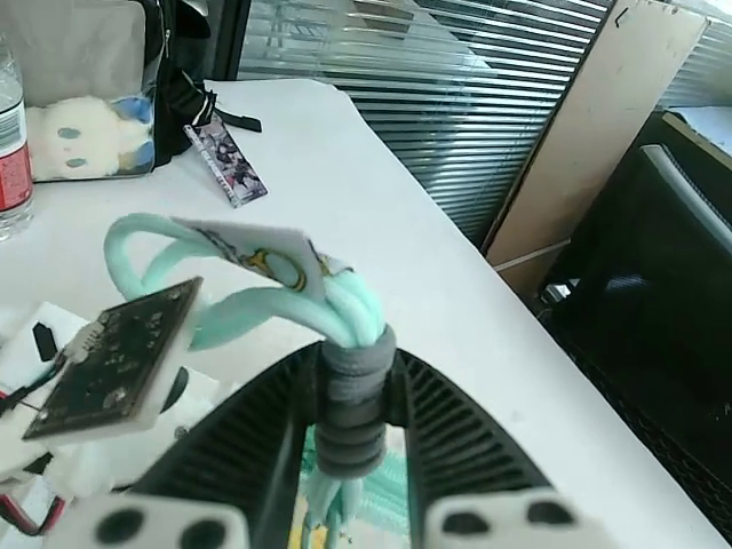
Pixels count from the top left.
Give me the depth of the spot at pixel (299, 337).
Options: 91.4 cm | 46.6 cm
46.6 cm
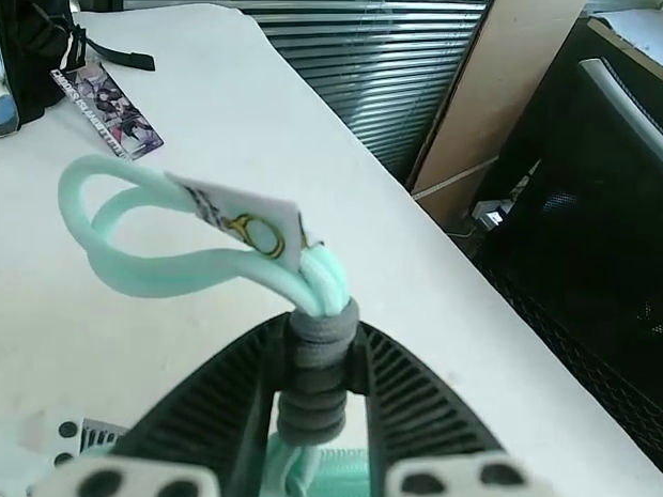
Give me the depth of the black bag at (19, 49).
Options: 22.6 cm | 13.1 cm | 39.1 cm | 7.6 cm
39.1 cm
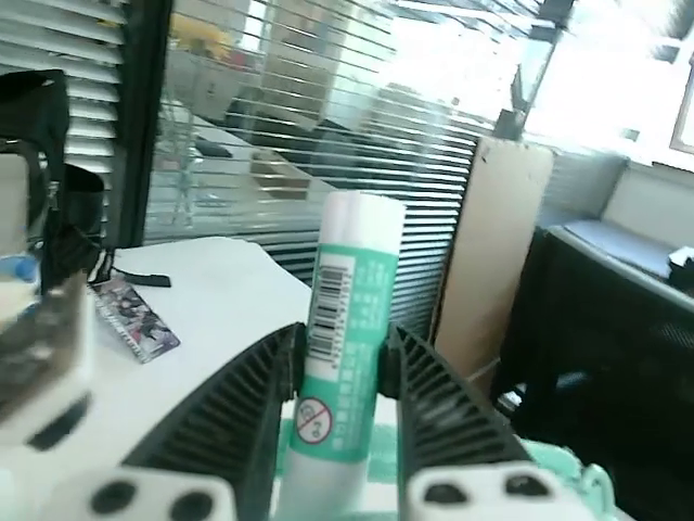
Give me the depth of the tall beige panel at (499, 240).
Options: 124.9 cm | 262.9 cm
124.9 cm
